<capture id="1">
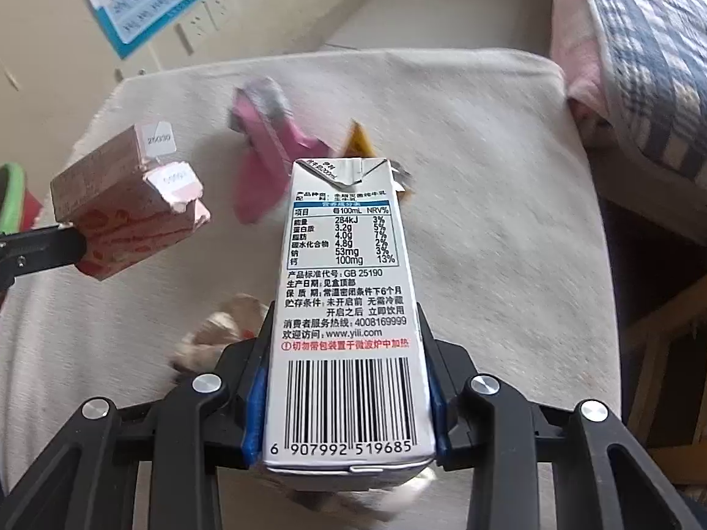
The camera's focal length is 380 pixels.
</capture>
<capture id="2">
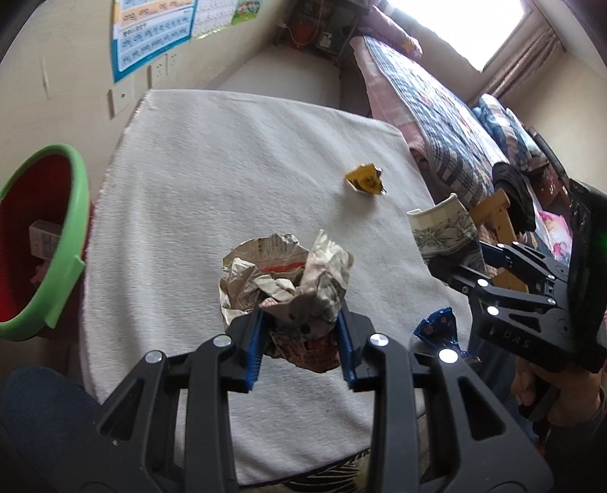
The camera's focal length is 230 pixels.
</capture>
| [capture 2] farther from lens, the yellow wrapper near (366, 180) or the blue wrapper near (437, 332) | yellow wrapper |
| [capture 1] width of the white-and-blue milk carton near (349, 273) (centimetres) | 4 |
